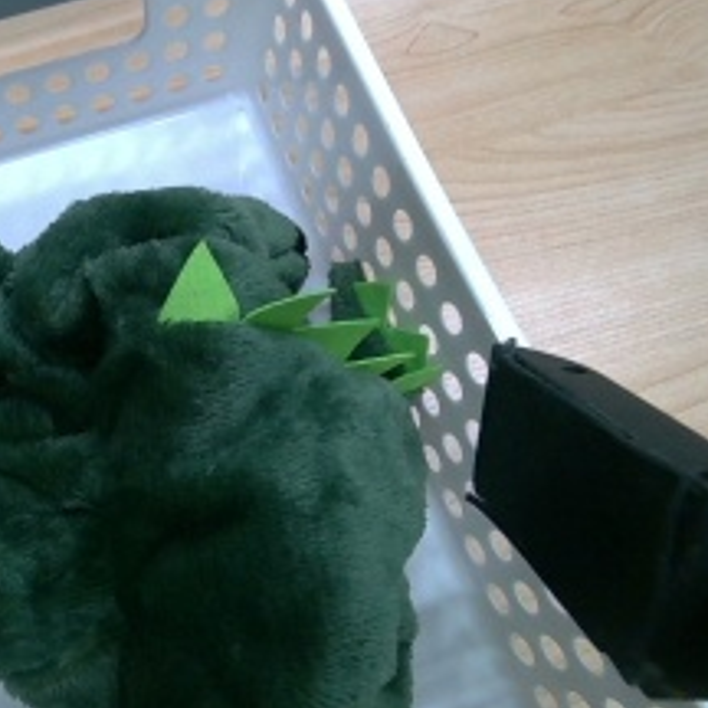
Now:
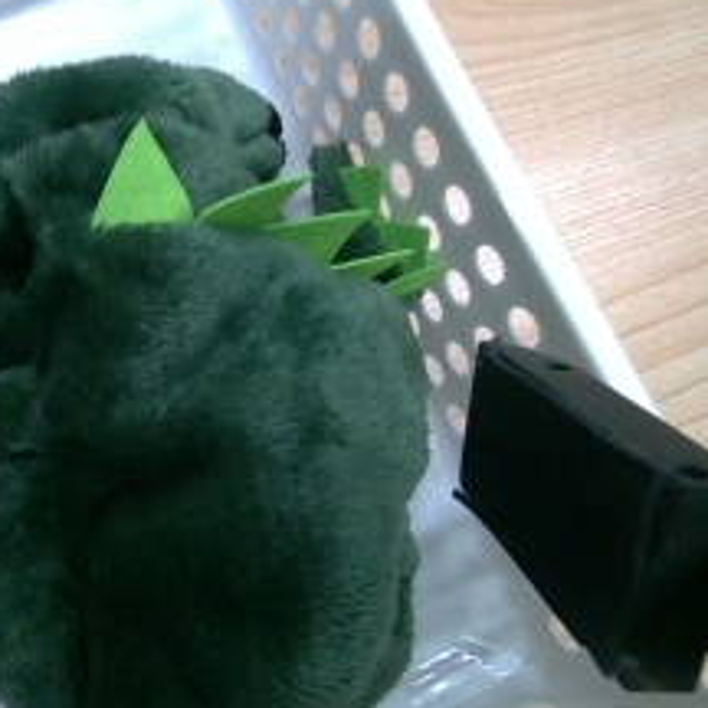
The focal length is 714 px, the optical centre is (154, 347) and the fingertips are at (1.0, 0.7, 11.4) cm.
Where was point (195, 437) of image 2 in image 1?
[237, 491]
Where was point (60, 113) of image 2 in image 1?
[133, 229]
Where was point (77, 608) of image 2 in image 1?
[119, 642]
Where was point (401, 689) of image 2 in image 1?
out of view
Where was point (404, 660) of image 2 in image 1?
out of view
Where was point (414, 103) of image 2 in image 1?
[416, 234]
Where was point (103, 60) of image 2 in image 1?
[167, 189]
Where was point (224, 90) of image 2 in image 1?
[261, 214]
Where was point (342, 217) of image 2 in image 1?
[356, 324]
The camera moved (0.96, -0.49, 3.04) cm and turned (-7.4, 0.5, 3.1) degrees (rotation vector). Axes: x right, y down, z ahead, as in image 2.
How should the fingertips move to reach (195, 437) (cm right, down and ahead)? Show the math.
In image 1: (237, 491)
Lens distortion: small
Without the rotation = (237, 491) rotated by (7.4, -0.5, -3.1) degrees = (234, 392)
Shift in y = 392 - 437 = -45 px
Pixels from centre = 392 - 347 = 45 px
Depth = (focal length × move down - pixels from centre × move ahead) / shift = (714 × (-0.49) - 45 × 3.04) / (-45) = (-349.86 - 136.8) / (-45) = -486.66 / (-45) = 10.8 cm
Right of the camera = (x - centre x) × depth / focal length = (195 - 154) × 10.8 / 714 = 0.6 cm
Down from the camera = (y - centre y) × depth / focal length = (437 - 347) × 10.8 / 714 = 1.4 cm
From the fingertips = (right, down, depth) - fingertips = (0.6, 1.4, 10.8) - (1.0, 0.7, 11.4) = (-0.4, 0.7, -0.6) cm
If I closed now, would that point be between the fingertips? yes
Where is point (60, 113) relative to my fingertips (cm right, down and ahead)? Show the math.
In image 1: (133, 229)
Lens distortion: small
Without the rotation = (133, 229) rotated by (7.4, -0.5, -3.1) degrees = (117, 133)
Shift in x = 117 - 60 = 57 px
Pixels from centre = 117 - 154 = -37 px
Depth = (focal length × move right - pixels from centre × move ahead) / shift = (714 × 0.96 - (-37) × 3.04) / 57 = (685.44 - (-112.48)) / 57 = 797.92 / 57 = 14.0 cm
Right of the camera = (x - centre x) × depth / focal length = (60 - 154) × 14.0 / 714 = -1.8 cm
Down from the camera = (y - centre y) × depth / focal length = (113 - 347) × 14.0 / 714 = -4.6 cm
From the fingertips = (right, down, depth) - fingertips = (-1.8, -4.6, 14.0) - (1.0, 0.7, 11.4) = (-2.8, -5.3, 2.6) cm
If I closed now, would that point be between the fingertips? no
